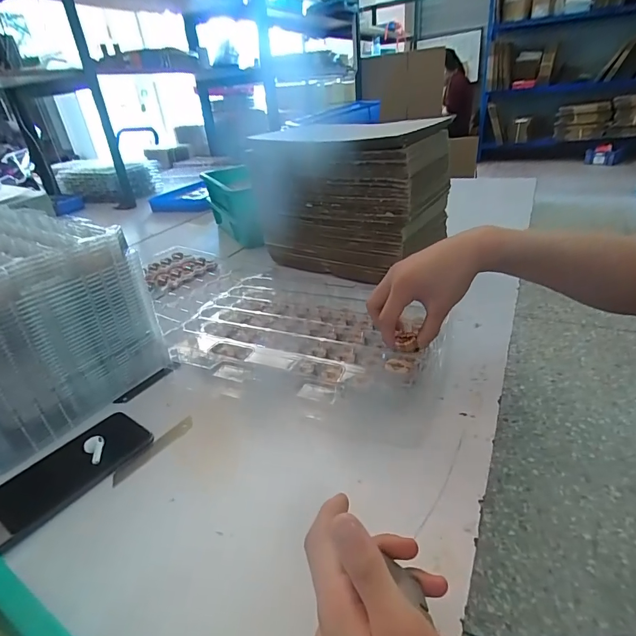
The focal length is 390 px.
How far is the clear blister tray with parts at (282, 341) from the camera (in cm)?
53.7
